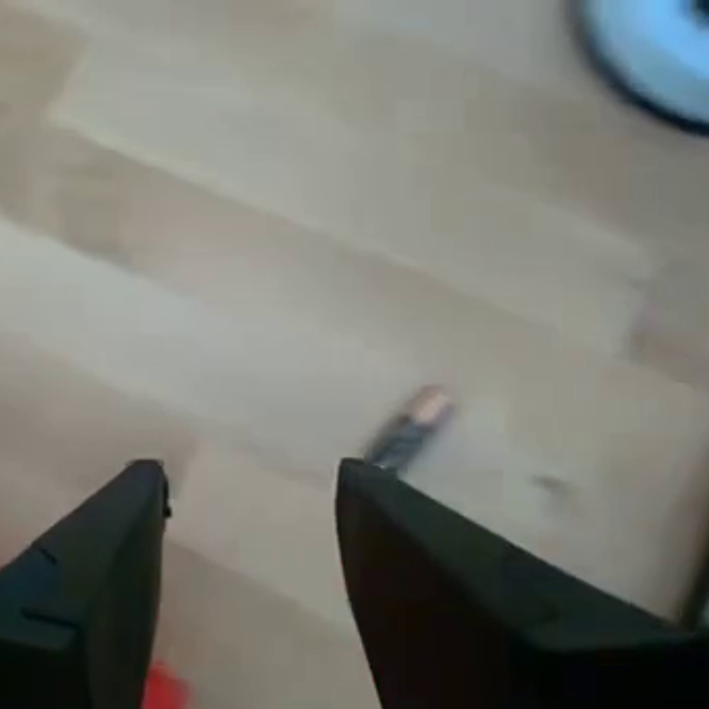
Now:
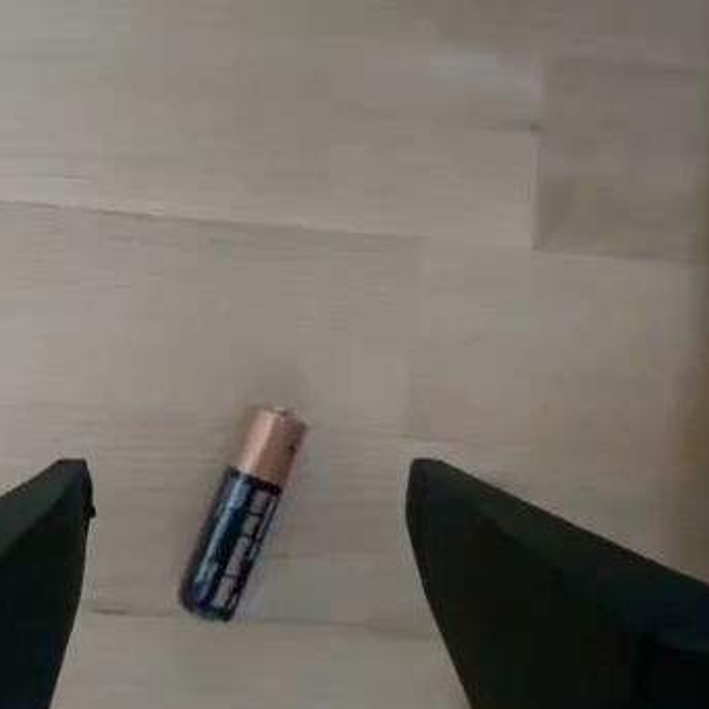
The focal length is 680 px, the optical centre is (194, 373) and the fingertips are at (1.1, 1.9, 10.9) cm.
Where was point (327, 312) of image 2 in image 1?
[482, 348]
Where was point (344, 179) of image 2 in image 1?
[510, 277]
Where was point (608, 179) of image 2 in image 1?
[677, 330]
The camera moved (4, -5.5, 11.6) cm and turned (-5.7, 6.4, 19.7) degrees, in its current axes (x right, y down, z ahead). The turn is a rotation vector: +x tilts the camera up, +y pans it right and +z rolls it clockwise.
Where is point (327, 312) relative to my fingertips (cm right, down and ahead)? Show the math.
In image 1: (482, 348)
Lens distortion: small
Corrected for the turn = (482, 348) rotated by (5.7, -6.4, -19.7) degrees = (365, 202)
Parallax in y = 202 - 312 = -110 px
Pixels from centre = 202 - 373 = -171 px
Depth = (focal length * move down - pixels from centre * move ahead) / parallax = (680 * (-5.5) - (-171) * 11.6) / (-110) = (-3740 - (-1983.6)) / (-110) = -1756.4 / (-110) = 16.0 cm
Right of the camera = (x - centre x) * depth / focal length = (327 - 194) * 16.0 / 680 = 3.1 cm
Down from the camera = (y - centre y) * depth / focal length = (312 - 373) * 16.0 / 680 = -1.4 cm
From the fingertips = (right, down, depth) - fingertips = (3.1, -1.4, 16.0) - (1.1, 1.9, 10.9) = (2.0, -3.3, 5.1) cm
Between the fingers? no
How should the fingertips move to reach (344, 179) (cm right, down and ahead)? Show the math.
In image 1: (510, 277)
Lens distortion: small
Corrected for the turn = (510, 277) rotated by (5.7, -6.4, -19.7) degrees = (369, 126)
Parallax in y = 126 - 179 = -53 px
Pixels from centre = 126 - 373 = -247 px
Depth = (focal length * move down - pixels from centre * move ahead) / parallax = (680 * (-5.5) - (-247) * 11.6) / (-53) = (-3740 - (-2865.2)) / (-53) = -874.8 / (-53) = 16.5 cm
Right of the camera = (x - centre x) * depth / focal length = (344 - 194) * 16.5 / 680 = 3.6 cm
Down from the camera = (y - centre y) * depth / focal length = (179 - 373) * 16.5 / 680 = -4.7 cm
From the fingertips = (right, down, depth) - fingertips = (3.6, -4.7, 16.5) - (1.1, 1.9, 10.9) = (2.5, -6.6, 5.6) cm
Between the fingers? no
